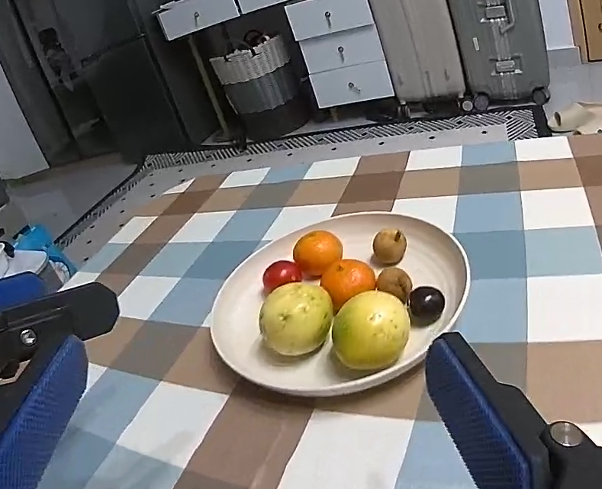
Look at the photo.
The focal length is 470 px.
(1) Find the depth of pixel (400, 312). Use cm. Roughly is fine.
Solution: 29 centimeters
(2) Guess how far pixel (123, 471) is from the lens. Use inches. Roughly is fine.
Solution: 11 inches
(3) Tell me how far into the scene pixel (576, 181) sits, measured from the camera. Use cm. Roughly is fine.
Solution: 41 centimeters
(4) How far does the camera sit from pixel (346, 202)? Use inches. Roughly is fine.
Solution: 20 inches
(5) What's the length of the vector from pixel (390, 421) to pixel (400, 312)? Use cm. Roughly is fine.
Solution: 7 centimeters
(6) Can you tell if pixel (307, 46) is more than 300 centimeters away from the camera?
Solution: nope
